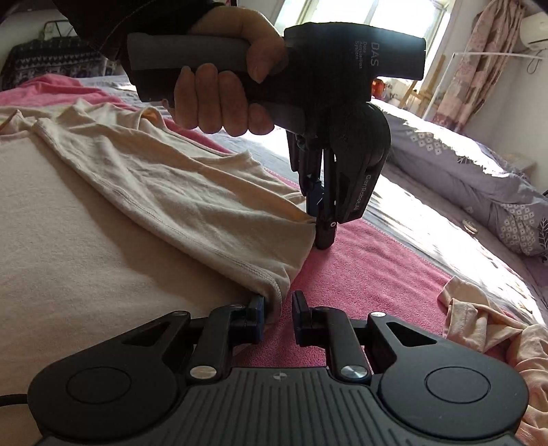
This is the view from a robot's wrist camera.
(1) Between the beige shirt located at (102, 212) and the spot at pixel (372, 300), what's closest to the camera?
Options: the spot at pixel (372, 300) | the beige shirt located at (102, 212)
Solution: the beige shirt located at (102, 212)
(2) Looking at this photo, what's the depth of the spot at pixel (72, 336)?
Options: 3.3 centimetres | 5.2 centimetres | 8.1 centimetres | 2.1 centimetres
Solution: 8.1 centimetres
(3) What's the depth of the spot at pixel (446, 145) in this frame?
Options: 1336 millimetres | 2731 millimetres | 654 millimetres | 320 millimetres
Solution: 654 millimetres
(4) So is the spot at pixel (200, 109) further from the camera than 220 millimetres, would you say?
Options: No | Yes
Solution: No
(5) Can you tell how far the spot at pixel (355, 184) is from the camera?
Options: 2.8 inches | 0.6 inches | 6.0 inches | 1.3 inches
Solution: 6.0 inches
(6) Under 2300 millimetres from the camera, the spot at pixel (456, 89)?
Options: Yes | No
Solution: Yes
